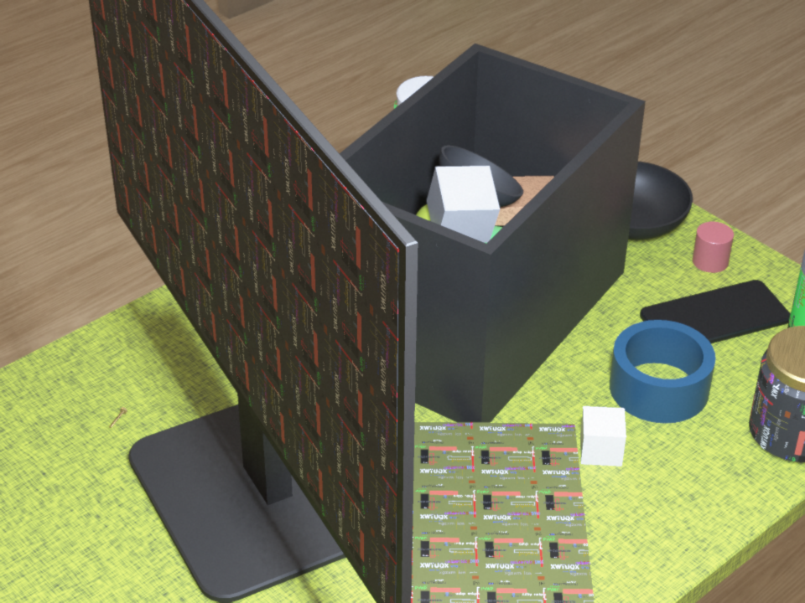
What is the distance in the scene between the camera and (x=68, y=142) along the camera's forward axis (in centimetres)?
316.6

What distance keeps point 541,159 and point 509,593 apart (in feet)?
1.711

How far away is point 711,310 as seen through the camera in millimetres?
1660

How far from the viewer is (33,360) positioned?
5.261 ft

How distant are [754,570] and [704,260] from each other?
0.776m

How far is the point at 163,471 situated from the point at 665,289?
0.580 meters

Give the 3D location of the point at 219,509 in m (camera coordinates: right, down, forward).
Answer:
(-0.166, 0.189, 1.436)

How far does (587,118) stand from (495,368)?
297 millimetres

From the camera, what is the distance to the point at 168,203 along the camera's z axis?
1390 mm

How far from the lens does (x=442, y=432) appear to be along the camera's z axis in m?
1.507

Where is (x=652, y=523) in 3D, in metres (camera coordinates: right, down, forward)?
(0.228, 0.202, 1.441)

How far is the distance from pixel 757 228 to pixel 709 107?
1.362 feet

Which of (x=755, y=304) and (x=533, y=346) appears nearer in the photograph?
(x=533, y=346)

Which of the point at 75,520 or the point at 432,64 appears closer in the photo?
the point at 75,520

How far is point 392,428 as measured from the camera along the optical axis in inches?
41.38

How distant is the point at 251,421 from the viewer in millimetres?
1401

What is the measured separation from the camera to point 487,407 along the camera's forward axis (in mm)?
1518

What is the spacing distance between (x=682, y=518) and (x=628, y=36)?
2.218m

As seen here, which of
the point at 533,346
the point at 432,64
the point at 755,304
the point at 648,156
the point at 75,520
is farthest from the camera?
the point at 432,64

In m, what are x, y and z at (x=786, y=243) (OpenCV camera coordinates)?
(0.711, -0.108, 2.931)

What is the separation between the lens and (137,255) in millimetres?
2887

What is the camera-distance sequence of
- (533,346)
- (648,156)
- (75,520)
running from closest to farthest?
(75,520)
(533,346)
(648,156)

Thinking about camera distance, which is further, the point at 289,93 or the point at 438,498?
the point at 289,93
